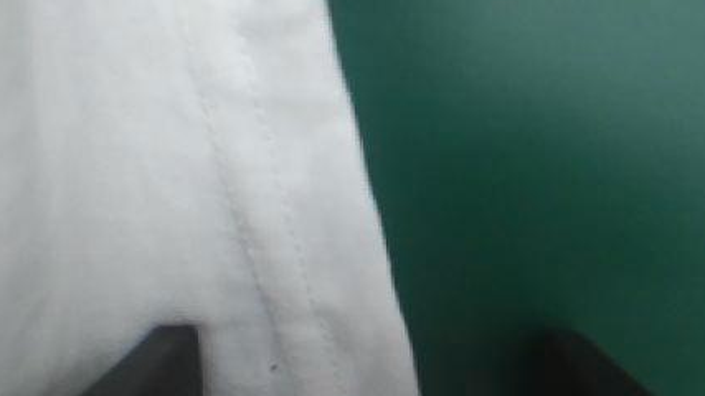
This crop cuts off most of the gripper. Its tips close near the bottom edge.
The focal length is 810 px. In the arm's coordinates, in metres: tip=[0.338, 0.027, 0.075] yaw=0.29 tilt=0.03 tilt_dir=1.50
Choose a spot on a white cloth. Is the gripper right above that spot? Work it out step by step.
White cloth: pixel (93, 132)
Going straight down, the gripper lands at: (368, 387)
Error right in the image ≈ -0.037 m
Error up in the image ≈ 0.040 m
Image right, in the arm's axes = (cos(yaw), sin(yaw)) = (cos(0.29), sin(0.29)) = (0.958, 0.286)
Image up, in the arm's axes = (-sin(yaw), cos(yaw)) = (-0.286, 0.958)
Move = error right × image right + error up × image up = -0.037 × (0.958, 0.286) + 0.040 × (-0.286, 0.958) = (-0.047, 0.028) m
New position = tip + move = (0.338, 0.027) + (-0.047, 0.028) = (0.291, 0.055) m
Length of the move = √((-0.047)² + 0.028²) = 0.055 m
Lined up (within 0.02 m)? 0.055 ≥ 0.02, so no
